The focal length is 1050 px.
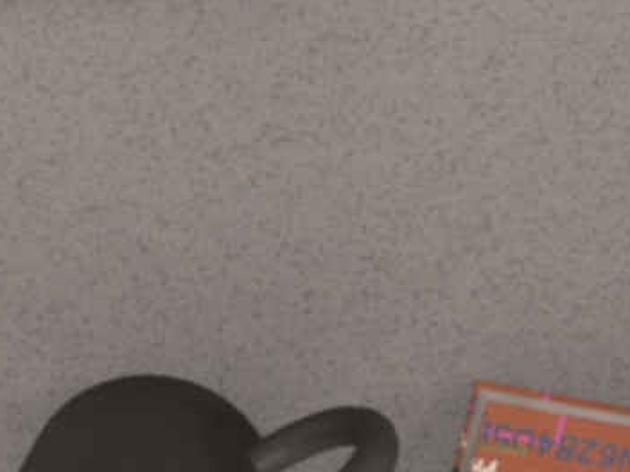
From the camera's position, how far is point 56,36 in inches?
10.20

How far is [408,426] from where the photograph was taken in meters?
0.28

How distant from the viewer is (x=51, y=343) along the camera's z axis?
0.28 metres

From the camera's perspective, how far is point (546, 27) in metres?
0.26

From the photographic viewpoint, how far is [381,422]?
0.24m

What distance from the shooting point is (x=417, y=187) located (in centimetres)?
27.1

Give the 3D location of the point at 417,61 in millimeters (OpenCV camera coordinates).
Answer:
(25, -43, 264)

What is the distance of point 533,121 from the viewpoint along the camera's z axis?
0.880ft

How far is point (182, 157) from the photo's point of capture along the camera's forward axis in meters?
0.27

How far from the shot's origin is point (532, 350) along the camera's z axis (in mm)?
281
